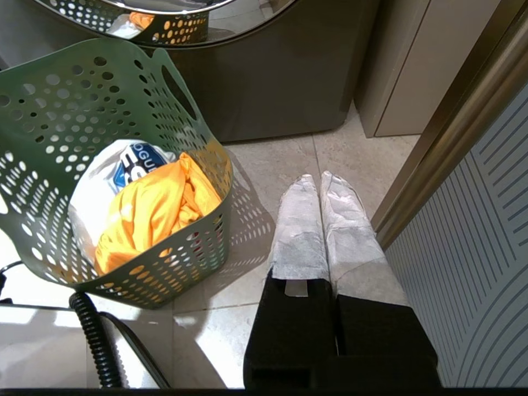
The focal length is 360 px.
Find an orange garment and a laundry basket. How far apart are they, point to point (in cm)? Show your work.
Orange garment: pixel (170, 197), depth ~ 60.7 cm
Laundry basket: pixel (95, 95), depth ~ 63.2 cm
Difference in the image plane ~ 23.3 cm
Depth difference = 63.2 - 60.7 = 2.5 cm
Distance = sqrt(difference in the image plane**2 + depth difference**2) = sqrt(23.3**2 + 2.5**2) = 23.4 cm
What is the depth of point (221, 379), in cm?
62.2
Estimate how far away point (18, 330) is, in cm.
41.2
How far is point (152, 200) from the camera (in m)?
0.602
